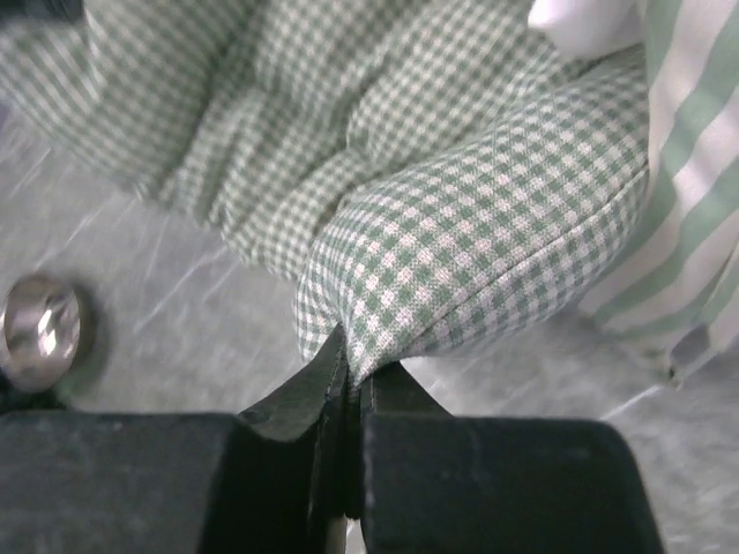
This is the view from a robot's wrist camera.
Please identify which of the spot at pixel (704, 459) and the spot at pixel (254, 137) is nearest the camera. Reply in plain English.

The closer one is the spot at pixel (254, 137).

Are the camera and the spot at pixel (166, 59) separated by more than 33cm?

no

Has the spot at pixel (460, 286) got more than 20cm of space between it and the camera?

no

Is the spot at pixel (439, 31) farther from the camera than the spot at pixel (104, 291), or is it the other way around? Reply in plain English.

It's the spot at pixel (104, 291).

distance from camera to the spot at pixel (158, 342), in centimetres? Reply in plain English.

I'd say 43.4cm.

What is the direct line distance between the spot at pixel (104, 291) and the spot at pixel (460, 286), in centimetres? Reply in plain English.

It's about 46.2cm.

